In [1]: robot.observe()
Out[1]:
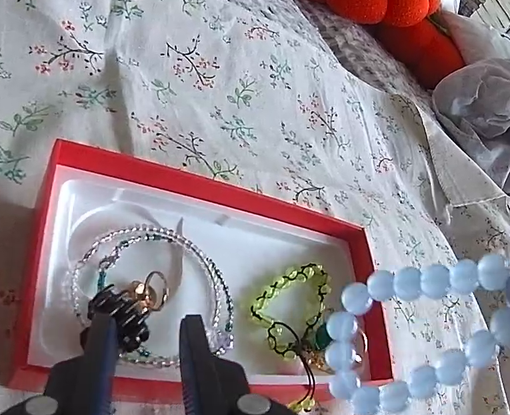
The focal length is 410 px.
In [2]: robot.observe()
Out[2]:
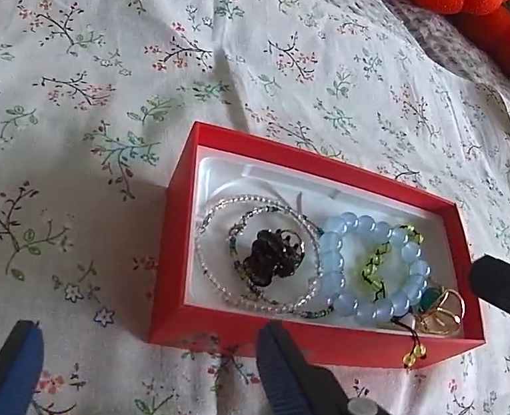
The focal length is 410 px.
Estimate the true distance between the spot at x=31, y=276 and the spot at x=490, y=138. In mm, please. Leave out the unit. 560
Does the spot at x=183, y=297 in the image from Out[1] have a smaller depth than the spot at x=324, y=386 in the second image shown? No.
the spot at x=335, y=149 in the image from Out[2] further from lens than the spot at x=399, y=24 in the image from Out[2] No.
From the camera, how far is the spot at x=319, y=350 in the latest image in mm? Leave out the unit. 185
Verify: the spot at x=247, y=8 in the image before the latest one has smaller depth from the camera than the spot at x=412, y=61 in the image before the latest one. Yes.
